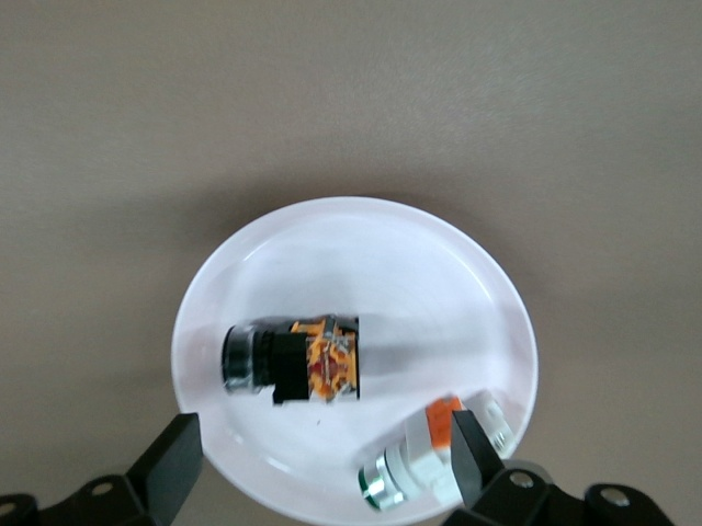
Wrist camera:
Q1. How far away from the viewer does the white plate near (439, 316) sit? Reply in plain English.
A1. The white plate near (439, 316) sits 0.218 metres from the camera.

